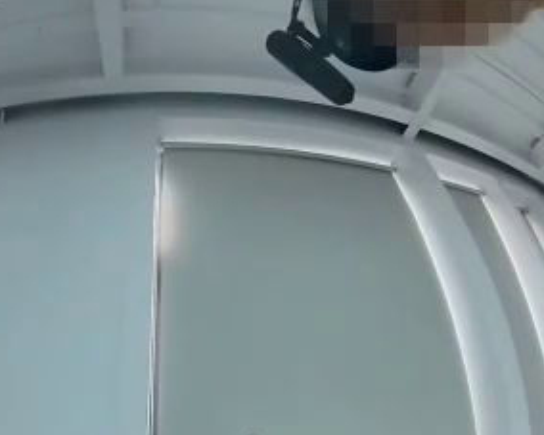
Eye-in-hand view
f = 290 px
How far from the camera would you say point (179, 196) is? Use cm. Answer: 143.1 centimetres or so.
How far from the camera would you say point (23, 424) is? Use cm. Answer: 45.1 centimetres or so.
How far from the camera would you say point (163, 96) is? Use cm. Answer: 176.1 centimetres or so.
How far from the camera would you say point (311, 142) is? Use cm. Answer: 193.3 centimetres or so.
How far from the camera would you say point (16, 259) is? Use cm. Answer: 77.9 centimetres or so.
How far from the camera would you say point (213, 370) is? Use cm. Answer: 91.9 centimetres or so.
